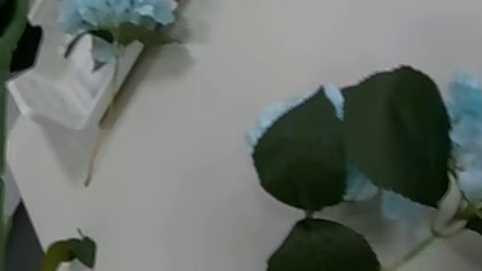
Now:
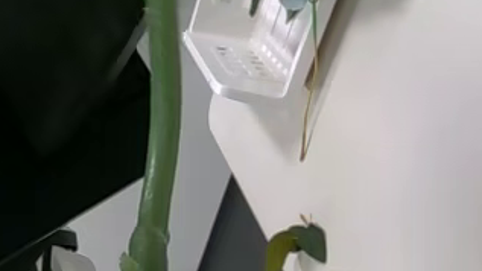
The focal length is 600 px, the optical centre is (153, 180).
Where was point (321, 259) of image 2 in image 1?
[90, 265]
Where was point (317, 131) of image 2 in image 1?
[102, 163]
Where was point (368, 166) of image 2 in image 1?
[139, 191]
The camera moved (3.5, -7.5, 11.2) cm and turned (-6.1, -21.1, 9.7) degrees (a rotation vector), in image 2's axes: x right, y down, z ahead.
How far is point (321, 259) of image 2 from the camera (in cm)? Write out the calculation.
Same point in image 1: (90, 265)
Lens distortion: small
Without the rotation = (90, 265) rotated by (6.1, 21.1, -9.7) degrees = (324, 192)
Disparity in y = 192 − 259 = -67 px
Pixels from centre = 192 − 180 = 12 px
Depth = (focal length × move down − pixels from centre × move ahead) / disparity = (600 × (-7.5) − 12 × 11.2) / (-67) = (-4500 − 134.4) / (-67) = -4634.4 / (-67) = 69.2 cm
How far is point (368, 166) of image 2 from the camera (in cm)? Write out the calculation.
Same point in image 1: (139, 191)
Lens distortion: small
Without the rotation = (139, 191) rotated by (6.1, 21.1, -9.7) degrees = (365, 108)
Disparity in y = 108 − 166 = -58 px
Pixels from centre = 108 − 180 = -72 px
Depth = (focal length × move down − pixels from centre × move ahead) / disparity = (600 × (-7.5) − (-72) × 11.2) / (-58) = (-4500 − (-806.4)) / (-58) = -3693.6 / (-58) = 63.7 cm
